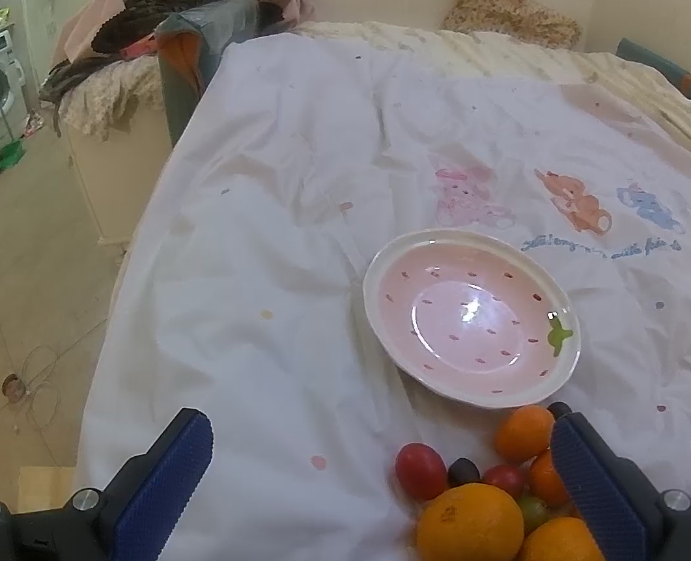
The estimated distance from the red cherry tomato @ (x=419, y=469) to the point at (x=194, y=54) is 0.54 meters.
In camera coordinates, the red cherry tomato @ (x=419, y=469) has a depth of 0.22 meters.
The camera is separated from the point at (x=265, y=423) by 0.25 meters.
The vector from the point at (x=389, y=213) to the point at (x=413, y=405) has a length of 0.23 meters.
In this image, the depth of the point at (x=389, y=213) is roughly 0.43 meters.
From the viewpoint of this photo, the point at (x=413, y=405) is 0.28 meters away.
